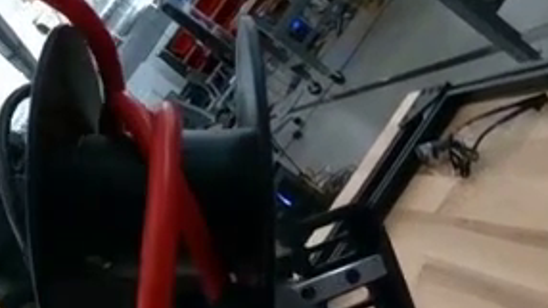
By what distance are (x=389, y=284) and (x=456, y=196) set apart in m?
0.381

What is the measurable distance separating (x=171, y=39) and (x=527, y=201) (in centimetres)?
484.6

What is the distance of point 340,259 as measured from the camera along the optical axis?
261mm

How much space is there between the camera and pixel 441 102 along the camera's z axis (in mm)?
741

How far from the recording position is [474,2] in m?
2.083

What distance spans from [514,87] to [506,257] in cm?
21.6

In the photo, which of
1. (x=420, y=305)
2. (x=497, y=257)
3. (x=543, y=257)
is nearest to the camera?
(x=543, y=257)

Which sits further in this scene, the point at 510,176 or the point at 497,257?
the point at 510,176

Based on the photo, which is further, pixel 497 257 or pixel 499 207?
pixel 499 207

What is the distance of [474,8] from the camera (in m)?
2.087

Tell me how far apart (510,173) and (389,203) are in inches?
7.22

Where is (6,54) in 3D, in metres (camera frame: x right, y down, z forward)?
(-2.071, -0.772, 4.652)

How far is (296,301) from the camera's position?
9.3 centimetres

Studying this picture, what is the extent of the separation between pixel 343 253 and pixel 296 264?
0.083 feet

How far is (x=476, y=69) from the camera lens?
2.911 metres

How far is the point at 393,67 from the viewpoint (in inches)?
153.17

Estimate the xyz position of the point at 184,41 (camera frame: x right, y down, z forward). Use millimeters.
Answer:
(-748, -926, 5142)

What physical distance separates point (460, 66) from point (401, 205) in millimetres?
2517

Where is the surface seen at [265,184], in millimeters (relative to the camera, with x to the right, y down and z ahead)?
(-2, 6, 124)

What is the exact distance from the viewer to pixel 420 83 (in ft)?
10.991

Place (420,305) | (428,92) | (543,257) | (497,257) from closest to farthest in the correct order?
1. (543,257)
2. (497,257)
3. (420,305)
4. (428,92)

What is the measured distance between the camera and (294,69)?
5.035 metres
